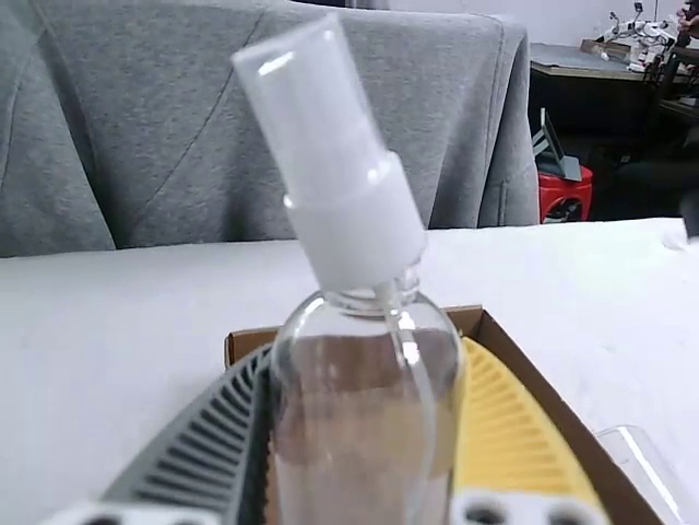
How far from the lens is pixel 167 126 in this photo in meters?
0.392

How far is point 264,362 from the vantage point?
4.45 inches

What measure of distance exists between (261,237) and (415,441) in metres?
0.390

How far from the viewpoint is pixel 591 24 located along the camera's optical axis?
209.0 cm

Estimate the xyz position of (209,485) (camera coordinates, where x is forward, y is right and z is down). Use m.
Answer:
(0.081, -0.023, 0.036)

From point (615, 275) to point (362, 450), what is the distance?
0.411 metres

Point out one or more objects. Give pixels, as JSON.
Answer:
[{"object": "clear plastic bottle", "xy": [360, 427]}]

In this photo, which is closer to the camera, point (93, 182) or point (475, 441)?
point (475, 441)

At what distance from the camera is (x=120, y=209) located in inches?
16.80

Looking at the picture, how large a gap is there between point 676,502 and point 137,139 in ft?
1.397

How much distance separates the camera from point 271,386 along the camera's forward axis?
0.355ft

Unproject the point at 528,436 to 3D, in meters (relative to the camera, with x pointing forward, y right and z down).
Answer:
(0.091, 0.032, 0.032)

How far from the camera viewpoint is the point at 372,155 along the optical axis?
8.3 cm

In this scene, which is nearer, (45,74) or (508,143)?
(45,74)

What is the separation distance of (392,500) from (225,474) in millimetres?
36

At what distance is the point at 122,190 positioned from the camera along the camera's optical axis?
0.416 m

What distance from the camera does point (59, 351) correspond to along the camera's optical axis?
327 mm

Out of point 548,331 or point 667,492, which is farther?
point 548,331
